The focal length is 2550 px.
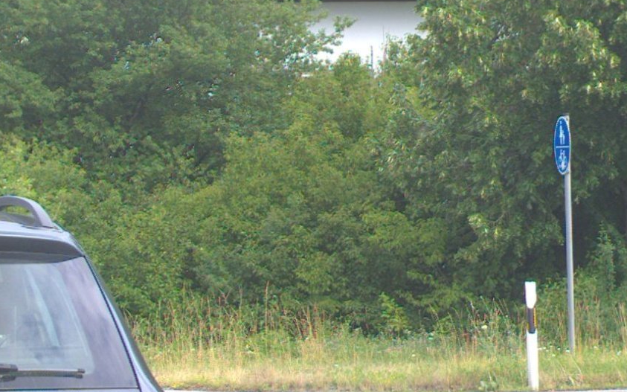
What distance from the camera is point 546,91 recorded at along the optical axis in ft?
104

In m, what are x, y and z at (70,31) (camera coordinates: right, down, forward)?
(-3.65, -2.45, 38.32)

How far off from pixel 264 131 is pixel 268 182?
7.47ft

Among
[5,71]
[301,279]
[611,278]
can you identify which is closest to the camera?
[611,278]

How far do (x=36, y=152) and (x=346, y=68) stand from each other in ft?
24.7

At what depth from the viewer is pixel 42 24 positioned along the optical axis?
39.4m

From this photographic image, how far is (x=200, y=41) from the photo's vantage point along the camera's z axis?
37.7 m

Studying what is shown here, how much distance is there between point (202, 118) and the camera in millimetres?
38401

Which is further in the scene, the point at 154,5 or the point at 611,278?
the point at 154,5

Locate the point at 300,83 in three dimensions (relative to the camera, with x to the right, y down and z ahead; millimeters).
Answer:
(-204, -1767, 40520)

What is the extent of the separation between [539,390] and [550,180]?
366 inches

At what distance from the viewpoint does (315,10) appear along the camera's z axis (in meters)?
39.4

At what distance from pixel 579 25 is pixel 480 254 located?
11.0ft

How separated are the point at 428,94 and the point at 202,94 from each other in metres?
3.48

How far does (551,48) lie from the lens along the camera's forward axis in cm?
3213

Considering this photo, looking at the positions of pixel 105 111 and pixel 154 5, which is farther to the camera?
pixel 105 111

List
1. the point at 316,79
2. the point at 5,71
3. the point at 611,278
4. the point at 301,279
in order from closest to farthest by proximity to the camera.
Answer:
the point at 611,278 < the point at 301,279 < the point at 5,71 < the point at 316,79

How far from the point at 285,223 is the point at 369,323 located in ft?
10.7

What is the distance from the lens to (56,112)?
3876 cm

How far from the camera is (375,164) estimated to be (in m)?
37.6

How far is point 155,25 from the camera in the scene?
3930cm

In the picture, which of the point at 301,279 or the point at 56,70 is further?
the point at 56,70

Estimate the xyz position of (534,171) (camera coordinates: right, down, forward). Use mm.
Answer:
(2850, -318, 32845)
